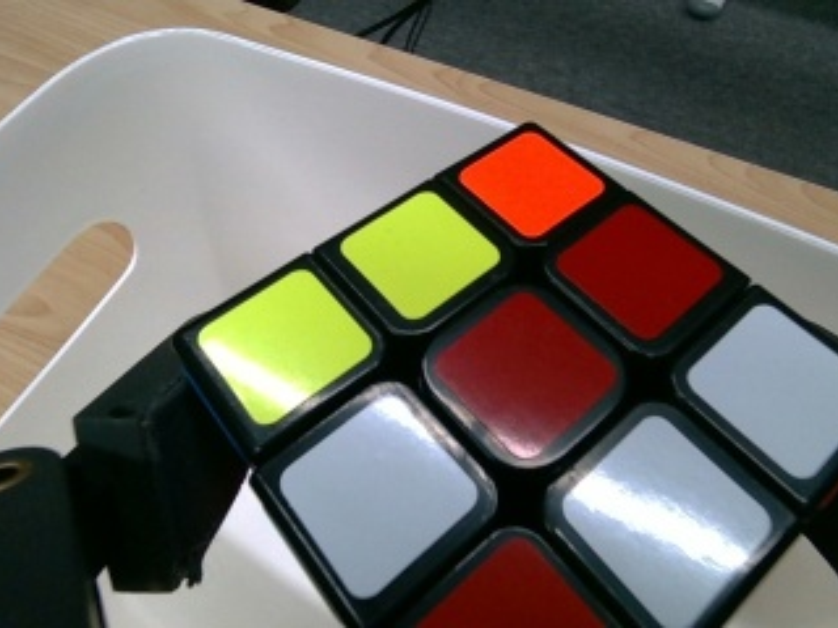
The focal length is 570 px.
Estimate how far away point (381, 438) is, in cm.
6.6
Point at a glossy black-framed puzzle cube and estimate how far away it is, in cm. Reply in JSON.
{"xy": [375, 490], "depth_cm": 6.3}
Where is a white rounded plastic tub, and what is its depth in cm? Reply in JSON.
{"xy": [200, 137], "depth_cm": 18.5}
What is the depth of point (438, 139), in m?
0.146
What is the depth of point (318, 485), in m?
0.063
